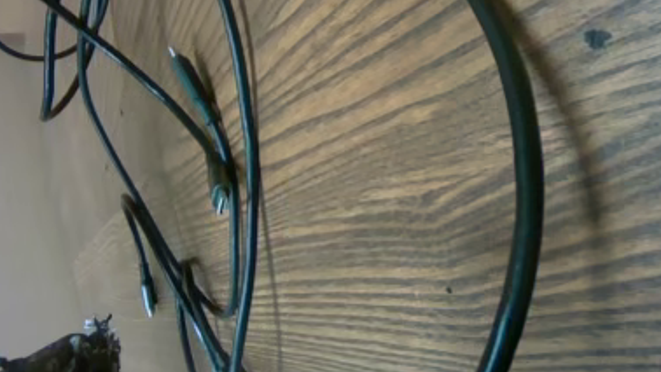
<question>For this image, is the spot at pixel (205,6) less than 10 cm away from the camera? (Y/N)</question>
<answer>N</answer>
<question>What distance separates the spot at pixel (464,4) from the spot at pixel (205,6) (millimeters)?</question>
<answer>approximately 159 mm</answer>
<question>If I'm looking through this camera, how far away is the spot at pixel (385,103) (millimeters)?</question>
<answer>approximately 152 mm</answer>
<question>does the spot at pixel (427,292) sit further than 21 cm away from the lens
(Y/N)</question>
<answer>N</answer>
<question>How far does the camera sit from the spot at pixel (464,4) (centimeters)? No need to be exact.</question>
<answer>approximately 12 cm</answer>
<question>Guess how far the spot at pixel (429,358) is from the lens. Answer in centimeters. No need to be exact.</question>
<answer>approximately 16 cm</answer>
